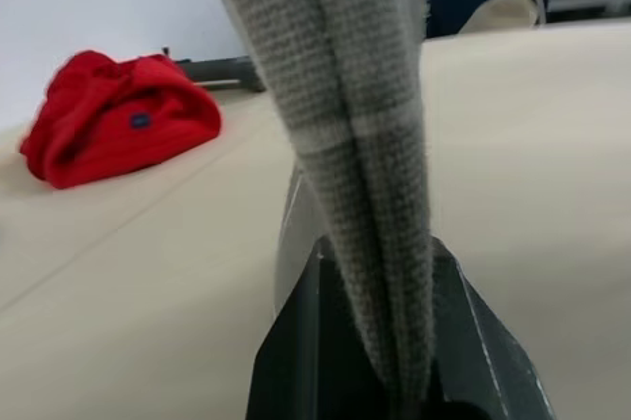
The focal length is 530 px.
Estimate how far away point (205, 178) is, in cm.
38.8
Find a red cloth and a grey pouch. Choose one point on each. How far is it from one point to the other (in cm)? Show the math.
Red cloth: at (118, 132), depth: about 42.8 cm
Grey pouch: at (335, 86), depth: about 5.7 cm
Gap in the image plane: about 17.8 cm
Depth gap = 42.8 - 5.7 = 37.1 cm
Distance = sqrt(gap in the image plane^2 + depth gap^2) = sqrt(17.8^2 + 37.1^2) = 41.1 cm
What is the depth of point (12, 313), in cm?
26.2
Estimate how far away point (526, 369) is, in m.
0.062
